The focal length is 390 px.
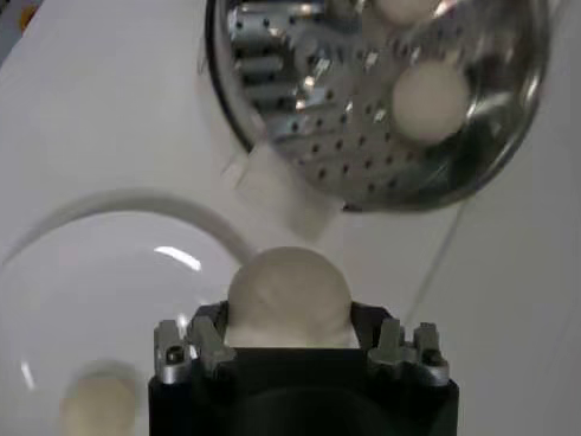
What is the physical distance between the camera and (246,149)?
0.328 meters

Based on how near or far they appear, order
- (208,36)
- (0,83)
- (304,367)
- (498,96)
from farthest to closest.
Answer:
(0,83)
(498,96)
(208,36)
(304,367)

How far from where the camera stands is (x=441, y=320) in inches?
21.21

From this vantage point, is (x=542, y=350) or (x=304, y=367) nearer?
(x=304, y=367)

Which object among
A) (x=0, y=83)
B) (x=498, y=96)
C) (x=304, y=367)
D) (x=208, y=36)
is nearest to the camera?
(x=304, y=367)

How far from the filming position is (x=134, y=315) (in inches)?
17.73

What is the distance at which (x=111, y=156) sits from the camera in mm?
436

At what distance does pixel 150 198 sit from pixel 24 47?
20.7 centimetres

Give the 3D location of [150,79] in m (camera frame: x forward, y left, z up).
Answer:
(0.445, 0.164, 0.161)

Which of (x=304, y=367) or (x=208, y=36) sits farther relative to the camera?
(x=208, y=36)

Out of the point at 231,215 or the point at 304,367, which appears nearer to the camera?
the point at 304,367

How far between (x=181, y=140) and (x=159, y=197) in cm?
7.3

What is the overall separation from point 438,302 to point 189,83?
44.6cm

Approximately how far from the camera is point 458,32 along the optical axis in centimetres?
40.2

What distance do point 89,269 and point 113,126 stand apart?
16.6 centimetres

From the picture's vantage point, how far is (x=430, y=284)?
586 mm

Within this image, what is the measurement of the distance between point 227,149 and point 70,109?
182 millimetres

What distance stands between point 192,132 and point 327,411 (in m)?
0.398

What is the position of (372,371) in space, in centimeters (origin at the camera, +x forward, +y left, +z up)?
(15.0, -3.1, -5.9)

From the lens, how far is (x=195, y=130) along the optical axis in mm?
465

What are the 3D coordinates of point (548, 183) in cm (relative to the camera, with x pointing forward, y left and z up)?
(50.3, -32.6, 4.4)

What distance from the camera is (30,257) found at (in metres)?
0.395

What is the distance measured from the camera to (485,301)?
495 millimetres
